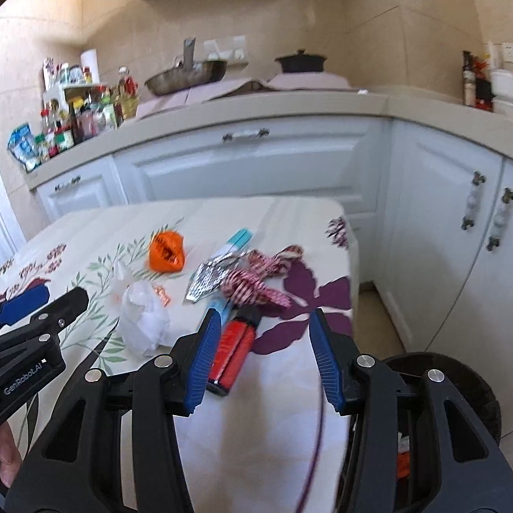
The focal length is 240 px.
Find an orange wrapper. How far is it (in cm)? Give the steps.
Pixel: (167, 257)
Opposite edges: (166, 231), (166, 272)
Size in pixels = 272 - 231 = 41 px
True size ≈ 4.5 cm
Depth = focal length × true size / size in pixels = 240 × 4.5 / 41 = 26.3 cm
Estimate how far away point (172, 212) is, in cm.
39.5
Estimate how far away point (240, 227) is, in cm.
32.4
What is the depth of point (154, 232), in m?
0.35
